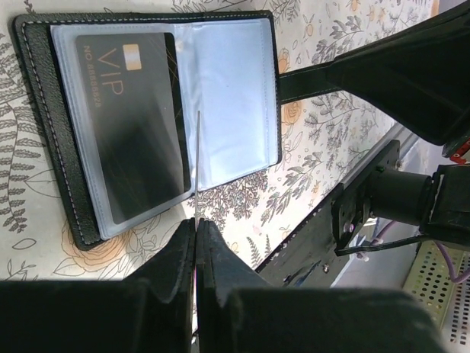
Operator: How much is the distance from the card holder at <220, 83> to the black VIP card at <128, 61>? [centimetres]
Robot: 6.4 centimetres
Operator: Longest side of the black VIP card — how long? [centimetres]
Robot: 8.5 centimetres
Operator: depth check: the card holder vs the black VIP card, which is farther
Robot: the card holder
